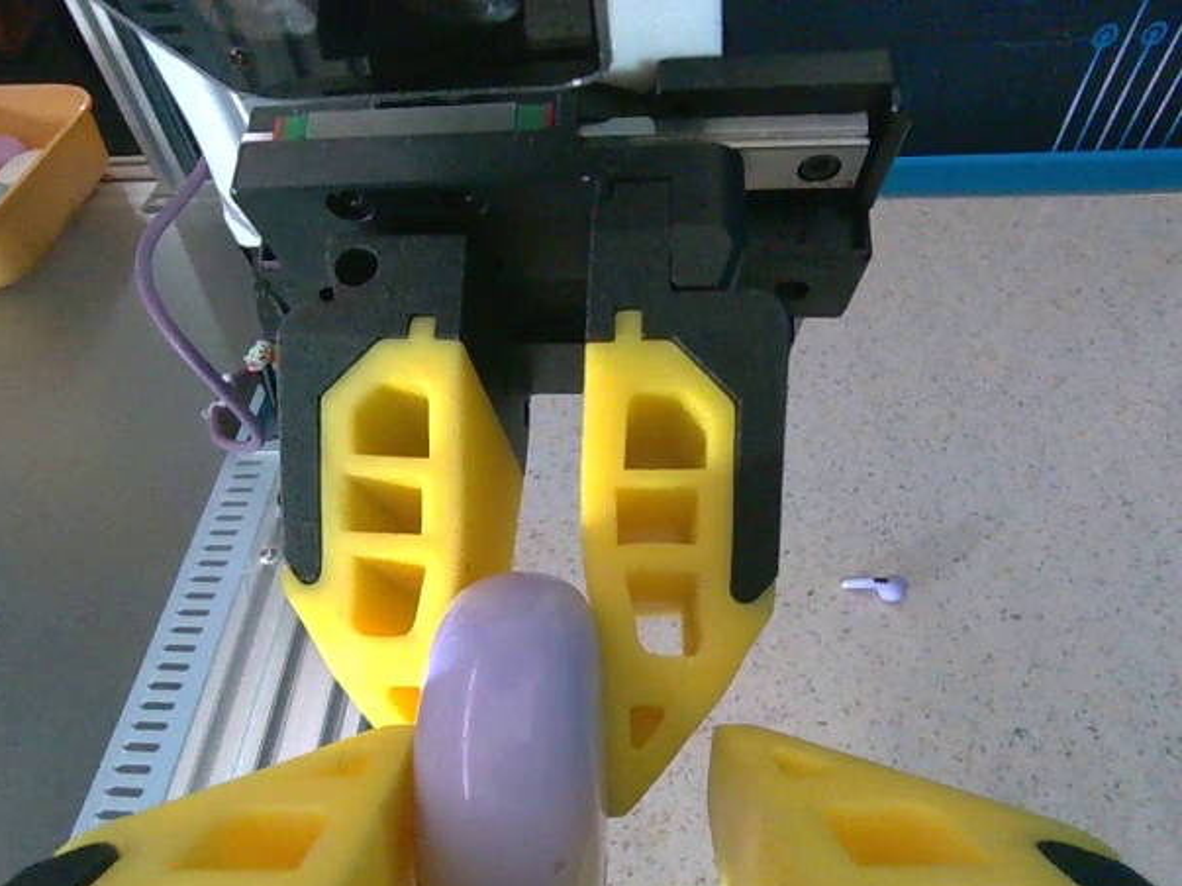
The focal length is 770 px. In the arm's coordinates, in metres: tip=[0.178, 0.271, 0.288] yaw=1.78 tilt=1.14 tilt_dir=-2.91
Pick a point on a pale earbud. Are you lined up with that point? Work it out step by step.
Pale earbud: at (892, 589)
Spot straight below the gripper: (569, 763)
Offset right in the picture ≈ 0.164 m
Offset up in the picture ≈ 0.180 m
Picture right, in the arm's axes = (cos(yaw), sin(yaw)) = (cos(1.78), sin(1.78)) = (-0.208, 0.978)
Picture up, in the arm's axes = (-sin(yaw), cos(yaw)) = (-0.978, -0.208)
Move = offset right · picture right + offset up · picture up = 0.164 · (-0.208, 0.978) + 0.180 · (-0.978, -0.208) = (-0.210, 0.123) m
New position = tip + move = (0.178, 0.271) + (-0.210, 0.123) = (-0.032, 0.394) m
Length of the move = √((-0.210)² + 0.123²) = 0.243 m
Lined up (within 0.02 m)? 0.243 ≥ 0.02, so no
